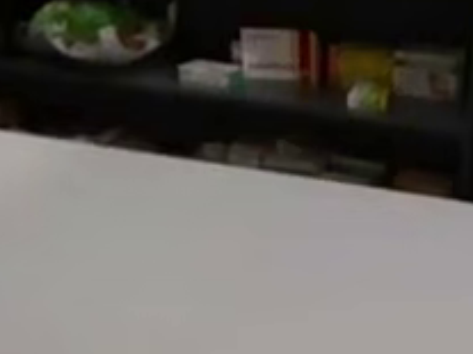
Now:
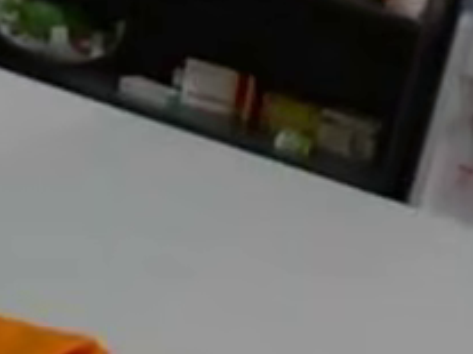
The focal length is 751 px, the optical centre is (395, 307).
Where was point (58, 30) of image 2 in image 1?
[105, 32]
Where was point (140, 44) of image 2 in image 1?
[195, 24]
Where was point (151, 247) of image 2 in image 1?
out of view
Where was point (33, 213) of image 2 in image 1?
out of view
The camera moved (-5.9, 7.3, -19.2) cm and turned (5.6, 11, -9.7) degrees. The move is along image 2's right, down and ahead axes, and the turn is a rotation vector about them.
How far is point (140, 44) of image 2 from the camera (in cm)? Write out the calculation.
Match in image 1: (195, 24)
Lens distortion: small
With the camera's turn undone = (195, 24) rotated by (-5.6, -11, 9.7) degrees = (89, 47)
Disparity in x = 89 - 140 = -51 px
Pixels from centre = 89 - 395 = -306 px
Depth = (focal length * move right - pixels from centre * move ahead) / disparity = (751 * (-5.9) - (-306) * (-19.2)) / (-51) = (-4430.9 - 5875.2) / (-51) = -10306.1 / (-51) = 202.1 cm
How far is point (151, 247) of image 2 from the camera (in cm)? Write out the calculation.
Match in image 1: out of view, so can't triangulate
Depth ≈ 50.4 cm
